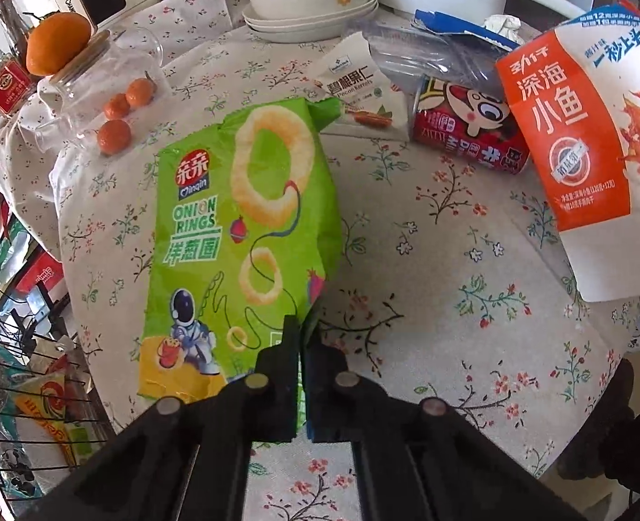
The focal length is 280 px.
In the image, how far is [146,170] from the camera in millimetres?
217

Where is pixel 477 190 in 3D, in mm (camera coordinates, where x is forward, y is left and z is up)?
(170, -110, 47)

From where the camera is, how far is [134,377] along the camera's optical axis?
0.496 ft

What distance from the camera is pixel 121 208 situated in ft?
0.677

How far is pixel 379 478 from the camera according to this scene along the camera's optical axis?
4.6 cm

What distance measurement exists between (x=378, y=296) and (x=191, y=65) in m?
0.368

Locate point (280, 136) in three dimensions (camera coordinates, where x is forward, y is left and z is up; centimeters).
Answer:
(11.1, 1.6, 5.3)

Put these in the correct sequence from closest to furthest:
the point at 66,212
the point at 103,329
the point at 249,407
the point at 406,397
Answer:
the point at 249,407 → the point at 406,397 → the point at 103,329 → the point at 66,212

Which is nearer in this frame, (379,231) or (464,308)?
(464,308)

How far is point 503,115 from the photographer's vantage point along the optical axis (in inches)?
5.24

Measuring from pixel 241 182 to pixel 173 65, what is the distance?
339mm

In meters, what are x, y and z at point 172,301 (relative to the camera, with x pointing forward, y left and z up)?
(0.140, 0.081, -0.023)

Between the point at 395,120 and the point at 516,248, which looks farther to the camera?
the point at 395,120

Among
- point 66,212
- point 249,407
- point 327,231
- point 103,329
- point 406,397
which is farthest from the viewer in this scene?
point 66,212

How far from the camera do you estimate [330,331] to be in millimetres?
152

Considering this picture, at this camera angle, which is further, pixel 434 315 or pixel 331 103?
pixel 434 315

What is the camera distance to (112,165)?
23.0 centimetres

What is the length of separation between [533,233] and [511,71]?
0.350ft

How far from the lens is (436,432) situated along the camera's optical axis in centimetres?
5.6

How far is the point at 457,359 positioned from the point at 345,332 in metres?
0.066

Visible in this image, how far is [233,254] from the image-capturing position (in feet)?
0.402

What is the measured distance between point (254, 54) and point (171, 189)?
0.777 feet

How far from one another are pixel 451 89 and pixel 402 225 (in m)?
0.097
